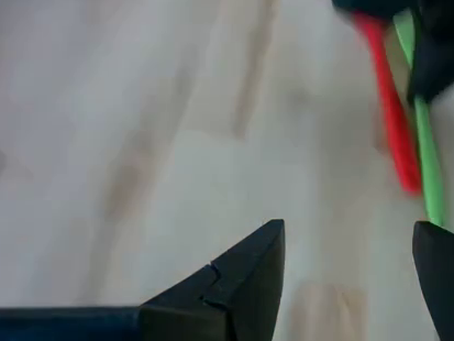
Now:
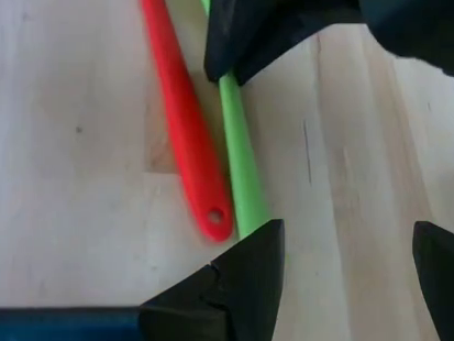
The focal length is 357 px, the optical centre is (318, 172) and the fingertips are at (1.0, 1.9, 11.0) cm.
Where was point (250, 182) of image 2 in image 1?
[432, 161]
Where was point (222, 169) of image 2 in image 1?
[415, 153]
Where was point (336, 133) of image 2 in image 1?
out of view
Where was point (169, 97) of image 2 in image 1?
[385, 108]
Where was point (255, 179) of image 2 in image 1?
[437, 162]
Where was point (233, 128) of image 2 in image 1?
[422, 130]
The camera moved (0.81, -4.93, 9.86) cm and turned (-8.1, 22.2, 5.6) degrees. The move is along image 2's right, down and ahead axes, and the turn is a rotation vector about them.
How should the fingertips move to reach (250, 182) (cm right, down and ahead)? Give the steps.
Match in image 1: (432, 161)
Lens distortion: small
Without the rotation = (432, 161) rotated by (8.1, -22.2, -5.6) degrees = (287, 107)
Parallax in y = 107 - 182 = -75 px
Pixels from centre = 107 - 172 = -65 px
Depth = (focal length · move down - pixels from centre · move ahead) / parallax = (357 · (-4.93) - (-65) · 9.86) / (-75) = (-1760.01 - (-640.9)) / (-75) = -1119.11 / (-75) = 14.9 cm
Right of the camera = (x - centre x) · depth / focal length = (250 - 318) · 14.9 / 357 = -2.8 cm
Down from the camera = (y - centre y) · depth / focal length = (182 - 172) · 14.9 / 357 = 0.4 cm
Offset = (right, down, depth) - fingertips = (-2.8, 0.4, 14.9) - (1.0, 1.9, 11.0) = (-3.8, -1.5, 3.9) cm
Between the fingers? no
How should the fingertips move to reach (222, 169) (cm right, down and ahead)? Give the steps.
Match in image 1: (415, 153)
Lens distortion: small
Without the rotation = (415, 153) rotated by (8.1, -22.2, -5.6) degrees = (270, 100)
Parallax in y = 100 - 169 = -69 px
Pixels from centre = 100 - 172 = -72 px
Depth = (focal length · move down - pixels from centre · move ahead) / parallax = (357 · (-4.93) - (-72) · 9.86) / (-69) = (-1760.01 - (-709.92)) / (-69) = -1050.09 / (-69) = 15.2 cm
Right of the camera = (x - centre x) · depth / focal length = (222 - 318) · 15.2 / 357 = -4.1 cm
Down from the camera = (y - centre y) · depth / focal length = (169 - 172) · 15.2 / 357 = -0.1 cm
Offset = (right, down, depth) - fingertips = (-4.1, -0.1, 15.2) - (1.0, 1.9, 11.0) = (-5.1, -2.0, 4.2) cm
Between the fingers? no
